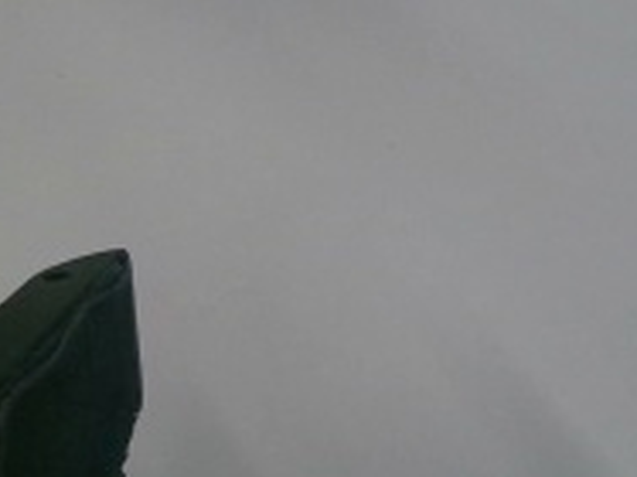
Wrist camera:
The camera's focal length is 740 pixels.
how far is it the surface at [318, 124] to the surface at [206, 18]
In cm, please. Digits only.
6.3

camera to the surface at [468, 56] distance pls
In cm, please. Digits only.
27.8

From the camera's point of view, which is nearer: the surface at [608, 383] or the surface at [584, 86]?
surface at [608, 383]

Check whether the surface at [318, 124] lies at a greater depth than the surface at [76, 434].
yes

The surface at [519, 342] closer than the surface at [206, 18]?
yes

